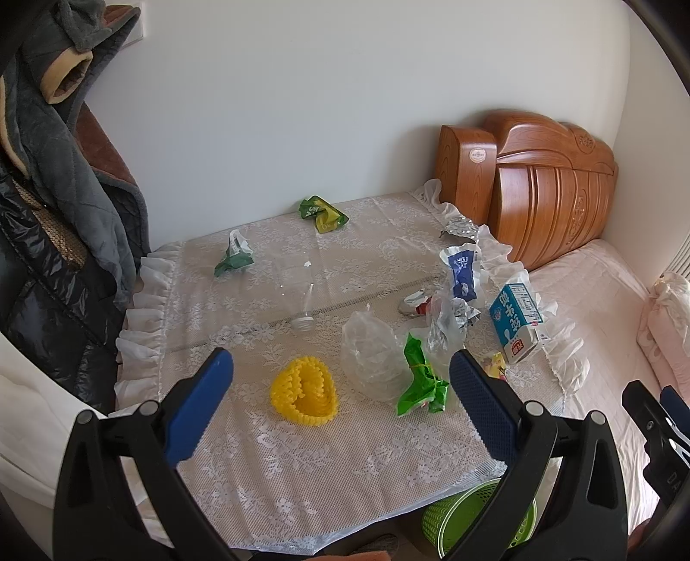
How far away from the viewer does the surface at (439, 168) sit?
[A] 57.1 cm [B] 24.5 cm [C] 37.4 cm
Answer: [A] 57.1 cm
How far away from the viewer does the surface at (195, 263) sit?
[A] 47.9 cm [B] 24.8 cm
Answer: [A] 47.9 cm
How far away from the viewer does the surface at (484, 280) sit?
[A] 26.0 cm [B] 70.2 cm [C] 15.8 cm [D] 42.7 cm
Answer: [D] 42.7 cm
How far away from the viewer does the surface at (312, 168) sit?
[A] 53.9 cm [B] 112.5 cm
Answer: [A] 53.9 cm
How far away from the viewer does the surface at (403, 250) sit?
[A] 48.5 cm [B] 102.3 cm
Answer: [A] 48.5 cm
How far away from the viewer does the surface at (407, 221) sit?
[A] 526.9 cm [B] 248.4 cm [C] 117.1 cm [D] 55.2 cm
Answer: [D] 55.2 cm
